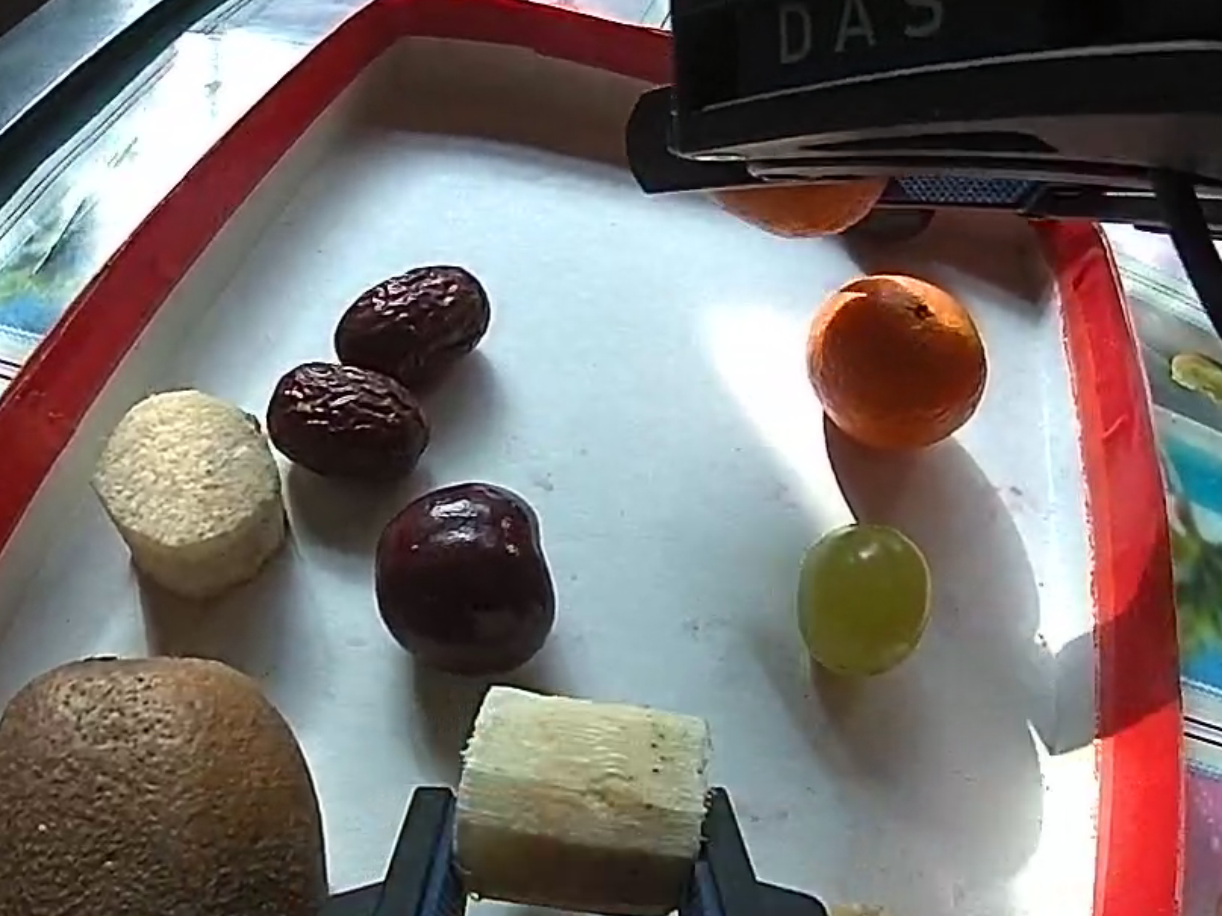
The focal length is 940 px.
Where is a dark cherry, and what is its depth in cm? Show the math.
Pixel: (467, 592)
Edges: (379, 604), (545, 561)
Apparent size = sqrt((545 - 379)**2 + (604 - 561)**2) = 171 px
Physical size ~ 2.6 cm
Distance from the camera = focal length * physical size / apparent size = 940 * 2.6 / 171 = 14.3 cm
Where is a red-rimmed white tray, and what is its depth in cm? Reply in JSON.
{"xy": [988, 791], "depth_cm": 15.1}
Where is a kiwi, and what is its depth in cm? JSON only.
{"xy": [146, 810], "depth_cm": 9.7}
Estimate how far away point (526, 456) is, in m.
0.175
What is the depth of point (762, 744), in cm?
15.1
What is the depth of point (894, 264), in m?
0.217
